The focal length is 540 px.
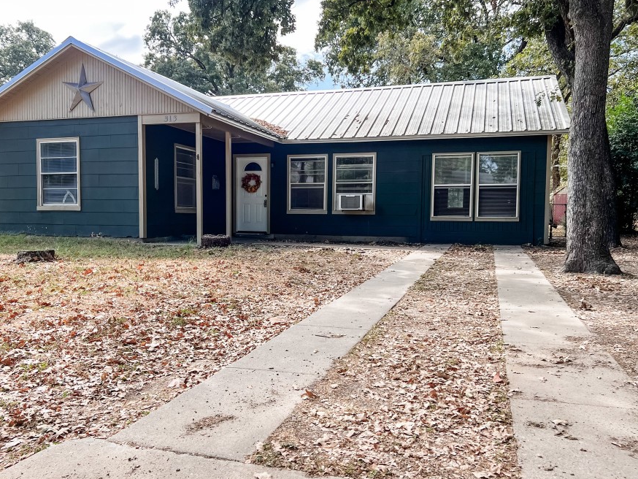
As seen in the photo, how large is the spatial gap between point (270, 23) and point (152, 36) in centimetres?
2115

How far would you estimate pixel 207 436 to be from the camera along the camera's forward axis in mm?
2672

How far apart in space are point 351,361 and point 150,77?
9.41 meters

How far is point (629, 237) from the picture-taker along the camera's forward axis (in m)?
15.5

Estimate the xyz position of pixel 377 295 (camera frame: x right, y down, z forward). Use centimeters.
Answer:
(73, 69, 667)

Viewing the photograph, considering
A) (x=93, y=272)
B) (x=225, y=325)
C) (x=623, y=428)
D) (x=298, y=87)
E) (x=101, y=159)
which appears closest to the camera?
(x=623, y=428)

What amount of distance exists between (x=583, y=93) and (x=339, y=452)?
7.86 meters

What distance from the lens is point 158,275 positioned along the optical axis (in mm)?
7534

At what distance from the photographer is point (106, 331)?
4679mm

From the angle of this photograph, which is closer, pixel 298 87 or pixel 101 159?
pixel 101 159

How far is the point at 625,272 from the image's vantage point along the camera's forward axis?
8.70m

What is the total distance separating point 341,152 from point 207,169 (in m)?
3.77

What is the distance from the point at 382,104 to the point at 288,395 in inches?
539

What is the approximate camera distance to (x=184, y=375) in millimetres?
3714

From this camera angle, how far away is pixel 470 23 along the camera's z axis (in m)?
12.2

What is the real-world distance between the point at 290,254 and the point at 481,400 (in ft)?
25.4

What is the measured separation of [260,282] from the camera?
7.40 meters

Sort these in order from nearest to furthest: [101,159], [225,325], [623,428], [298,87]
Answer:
[623,428] < [225,325] < [101,159] < [298,87]

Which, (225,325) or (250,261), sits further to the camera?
(250,261)

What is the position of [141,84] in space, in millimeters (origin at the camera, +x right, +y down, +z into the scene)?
(-3882, -3398, 11695)

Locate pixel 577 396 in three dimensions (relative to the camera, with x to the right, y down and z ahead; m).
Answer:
(1.57, 0.95, 3.30)

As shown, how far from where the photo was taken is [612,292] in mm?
6977

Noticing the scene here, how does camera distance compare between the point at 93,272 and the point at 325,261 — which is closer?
the point at 93,272
